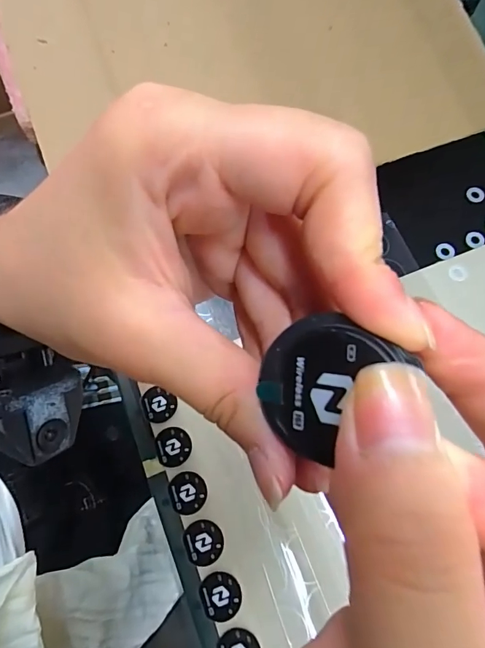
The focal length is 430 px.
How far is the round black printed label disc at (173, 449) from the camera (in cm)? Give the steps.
Endpoints: (173, 426), (173, 467)
Physical span ~ 2.6 cm
Apparent span = 467 - 426 = 41 px
Distance from the camera = focal length * physical span / apparent span = 430 * 2.6 / 41 = 27.3 cm
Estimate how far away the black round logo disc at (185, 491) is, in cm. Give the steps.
Endpoints: (187, 471), (187, 515)
Physical span ~ 2.7 cm
Apparent span = 515 - 471 = 44 px
Distance from the camera = focal length * physical span / apparent span = 430 * 2.7 / 44 = 26.4 cm
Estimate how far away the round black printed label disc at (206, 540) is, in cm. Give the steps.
Endpoints: (203, 519), (203, 566)
Physical span ~ 2.8 cm
Apparent span = 566 - 519 = 47 px
Distance from the camera = focal length * physical span / apparent span = 430 * 2.8 / 47 = 25.6 cm
